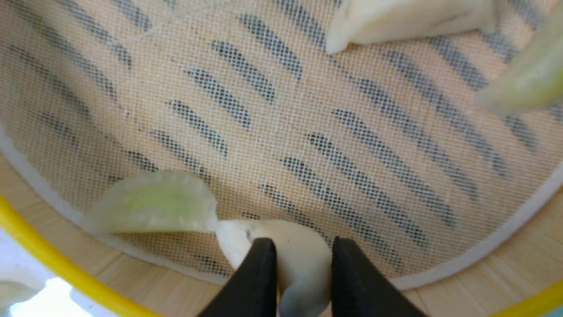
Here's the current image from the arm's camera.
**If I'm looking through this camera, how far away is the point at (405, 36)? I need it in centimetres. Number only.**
14.7

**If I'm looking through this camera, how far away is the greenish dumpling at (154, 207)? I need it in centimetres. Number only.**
16.1

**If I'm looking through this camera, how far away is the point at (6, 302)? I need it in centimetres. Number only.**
18.7

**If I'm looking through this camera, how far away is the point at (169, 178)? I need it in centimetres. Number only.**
16.3

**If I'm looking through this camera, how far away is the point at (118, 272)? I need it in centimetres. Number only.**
14.6

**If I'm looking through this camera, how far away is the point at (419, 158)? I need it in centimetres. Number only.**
16.1

